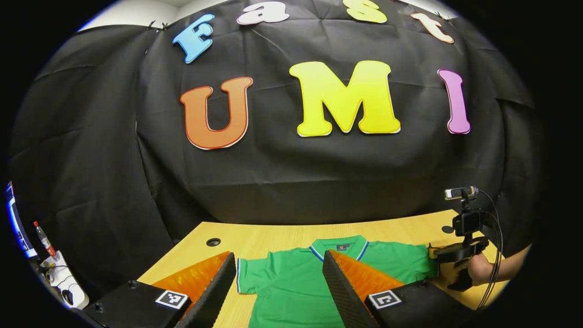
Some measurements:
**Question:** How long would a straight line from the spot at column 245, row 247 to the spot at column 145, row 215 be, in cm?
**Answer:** 50 cm

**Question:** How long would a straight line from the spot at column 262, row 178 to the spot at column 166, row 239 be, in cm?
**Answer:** 59 cm

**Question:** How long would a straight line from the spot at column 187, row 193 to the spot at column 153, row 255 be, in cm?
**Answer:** 40 cm

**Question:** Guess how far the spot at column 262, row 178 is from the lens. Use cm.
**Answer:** 62 cm

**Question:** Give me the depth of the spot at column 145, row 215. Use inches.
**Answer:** 22 in

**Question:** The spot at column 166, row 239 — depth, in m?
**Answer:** 0.64 m

